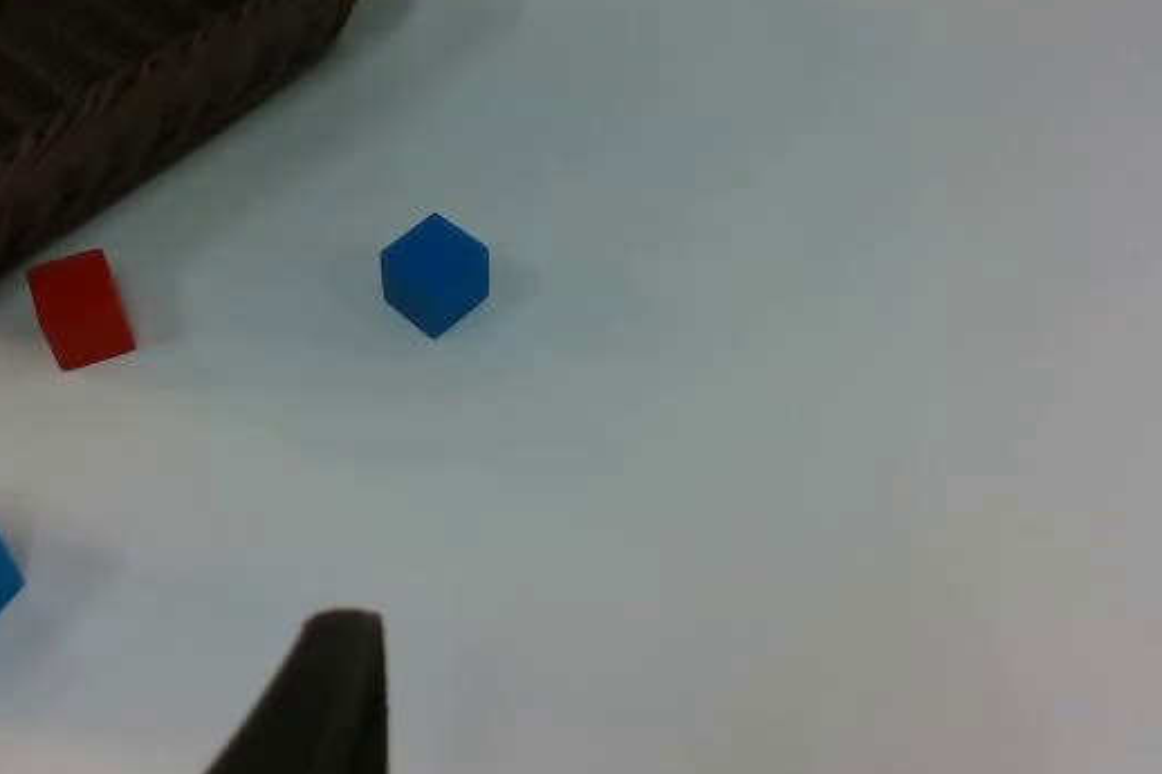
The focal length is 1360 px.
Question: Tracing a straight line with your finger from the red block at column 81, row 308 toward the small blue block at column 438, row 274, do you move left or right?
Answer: right

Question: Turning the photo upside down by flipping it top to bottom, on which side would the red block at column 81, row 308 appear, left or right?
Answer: left

